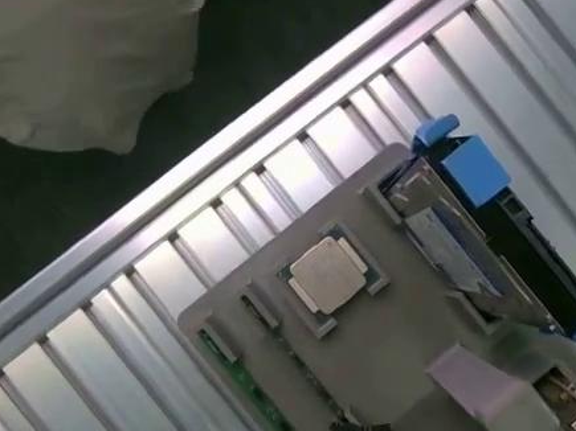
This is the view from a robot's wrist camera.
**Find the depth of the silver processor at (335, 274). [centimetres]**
The camera sees the silver processor at (335, 274) at a depth of 35.7cm.

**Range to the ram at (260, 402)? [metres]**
Looking through the camera, the ram at (260, 402) is about 0.345m away.

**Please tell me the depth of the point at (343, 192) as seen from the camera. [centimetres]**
The point at (343, 192) lies at roughly 37.7cm from the camera.

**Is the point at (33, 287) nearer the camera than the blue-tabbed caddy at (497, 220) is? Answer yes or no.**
No.

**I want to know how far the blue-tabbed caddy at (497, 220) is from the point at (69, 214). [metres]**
The distance from the blue-tabbed caddy at (497, 220) to the point at (69, 214) is 1.211m.

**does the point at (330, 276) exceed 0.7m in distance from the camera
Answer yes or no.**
No.

